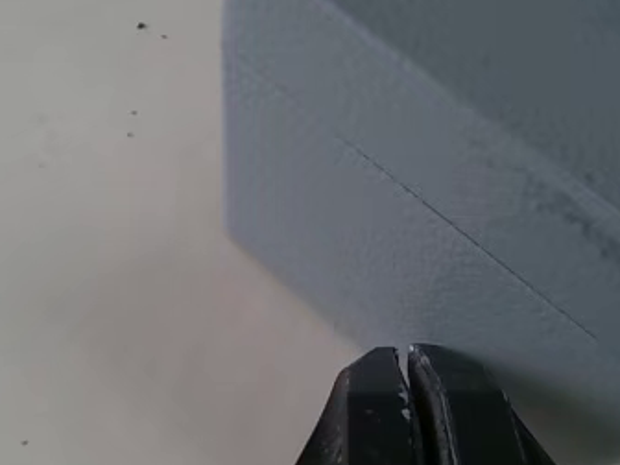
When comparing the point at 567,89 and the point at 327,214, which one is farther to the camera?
the point at 327,214

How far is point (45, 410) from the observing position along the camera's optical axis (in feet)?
0.352

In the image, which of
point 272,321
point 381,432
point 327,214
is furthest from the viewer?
point 272,321

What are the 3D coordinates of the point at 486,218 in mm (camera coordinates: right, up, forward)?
(18, 1, 75)

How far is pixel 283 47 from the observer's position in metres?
0.079

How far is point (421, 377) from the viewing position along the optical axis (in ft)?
0.285

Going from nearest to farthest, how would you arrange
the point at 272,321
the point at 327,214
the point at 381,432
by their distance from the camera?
the point at 381,432 → the point at 327,214 → the point at 272,321

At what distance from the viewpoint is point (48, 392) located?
0.356 feet

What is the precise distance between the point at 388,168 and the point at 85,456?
6.2 cm

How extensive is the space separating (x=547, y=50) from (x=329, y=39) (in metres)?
0.022

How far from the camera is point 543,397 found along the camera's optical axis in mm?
83

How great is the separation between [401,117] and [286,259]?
0.135 ft

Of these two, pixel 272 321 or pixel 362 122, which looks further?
pixel 272 321

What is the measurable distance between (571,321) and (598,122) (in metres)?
0.020

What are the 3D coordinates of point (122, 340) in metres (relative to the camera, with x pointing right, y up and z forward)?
(-0.029, -0.017, 0.114)

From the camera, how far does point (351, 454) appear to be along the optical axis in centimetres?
6.7

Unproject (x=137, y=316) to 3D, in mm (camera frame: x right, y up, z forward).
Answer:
(-27, -13, 116)

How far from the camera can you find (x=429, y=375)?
8.4 cm

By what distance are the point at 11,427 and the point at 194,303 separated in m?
0.033

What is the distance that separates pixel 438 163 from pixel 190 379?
0.185 ft

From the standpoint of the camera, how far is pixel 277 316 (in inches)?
4.61

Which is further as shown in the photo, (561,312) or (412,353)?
(412,353)

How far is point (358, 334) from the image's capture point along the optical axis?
11.1 centimetres
